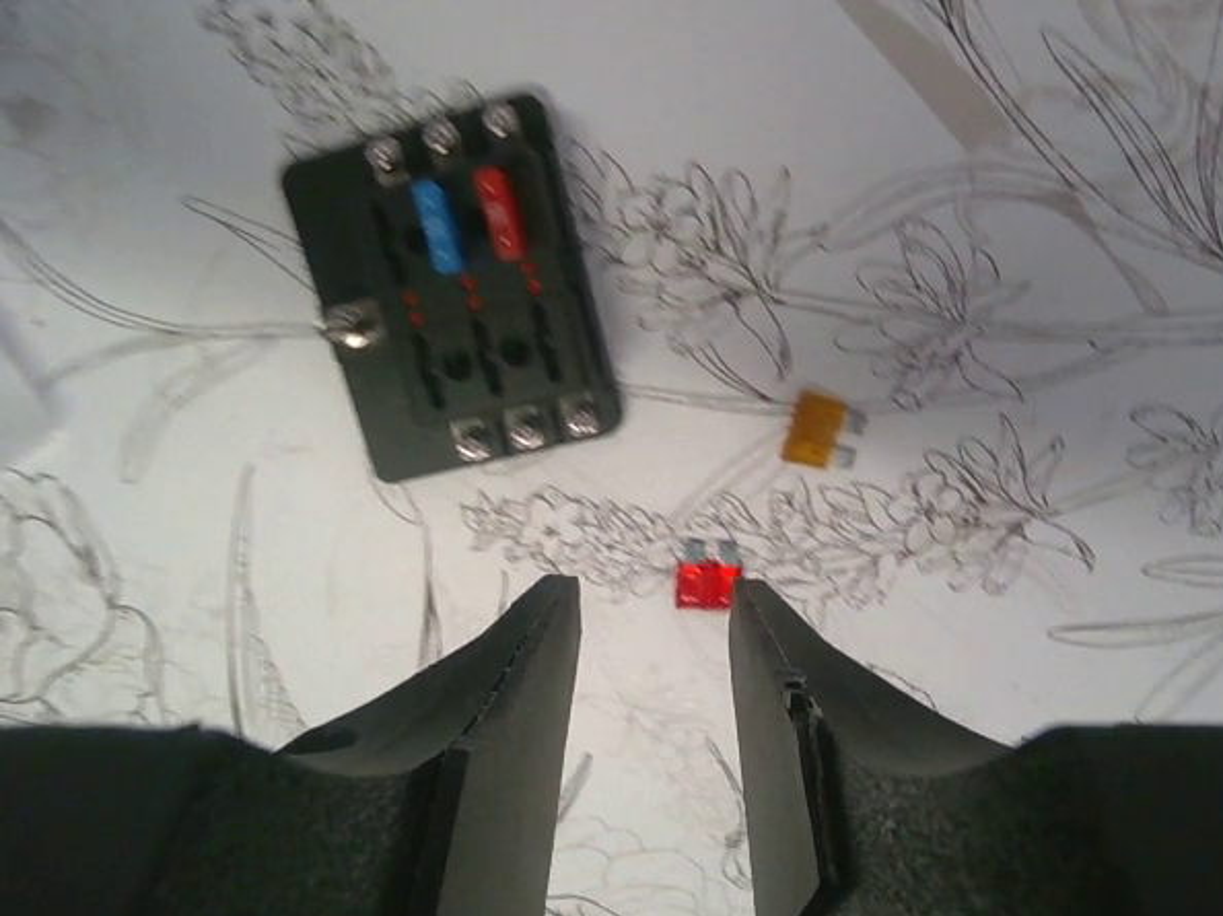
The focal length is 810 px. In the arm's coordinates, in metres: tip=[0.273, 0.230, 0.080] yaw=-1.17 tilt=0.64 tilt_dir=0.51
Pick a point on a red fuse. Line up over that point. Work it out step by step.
Red fuse: pixel (497, 196)
Spot straight below the gripper: (667, 500)
Gap right in the image ~ -0.034 m
Gap up in the image ~ 0.074 m
Image right, in the arm's axes = (cos(yaw), sin(yaw)) = (cos(-1.17), sin(-1.17)) = (0.390, -0.921)
Image up, in the arm's axes = (-sin(yaw), cos(yaw)) = (0.921, 0.390)
Move = gap right * image right + gap up * image up = -0.034 * (0.390, -0.921) + 0.074 * (0.921, 0.390) = (0.055, 0.060) m
New position = tip + move = (0.273, 0.230) + (0.055, 0.060) = (0.328, 0.290) m
Distance to move = sqrt(0.055**2 + 0.060**2) = 0.081 m
Already lined up (within 0.02 m)? 0.081 >= 0.02, so no
